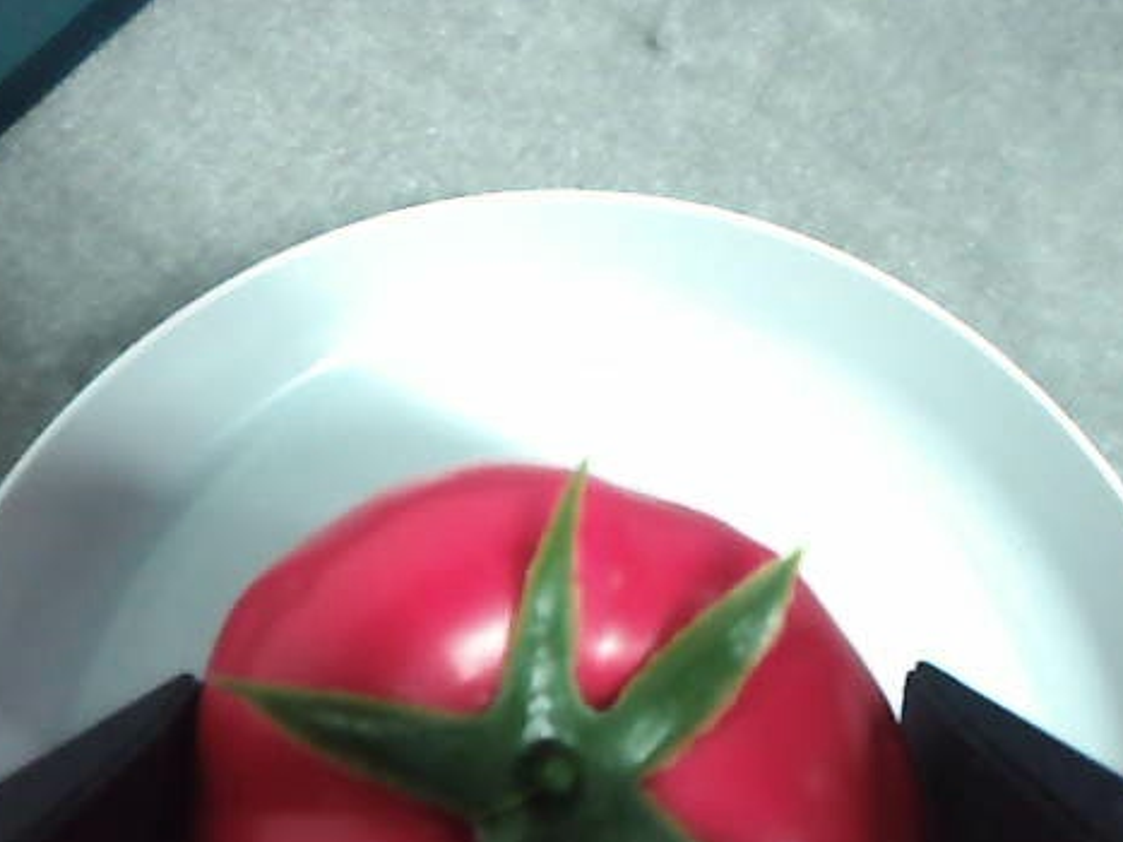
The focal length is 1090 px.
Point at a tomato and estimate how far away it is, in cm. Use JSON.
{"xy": [426, 833], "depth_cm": 9.7}
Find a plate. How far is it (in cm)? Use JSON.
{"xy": [737, 369], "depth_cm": 18.5}
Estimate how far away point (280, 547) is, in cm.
16.9
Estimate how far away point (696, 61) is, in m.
0.212
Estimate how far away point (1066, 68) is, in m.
0.221
